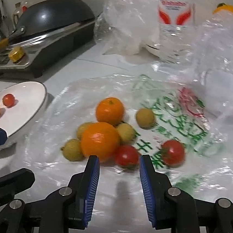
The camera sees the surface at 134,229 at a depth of 0.127 metres.
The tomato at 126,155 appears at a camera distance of 0.167 metres.
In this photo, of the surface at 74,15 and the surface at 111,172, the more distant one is the surface at 74,15.
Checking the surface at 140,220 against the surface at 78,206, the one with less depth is the surface at 78,206.
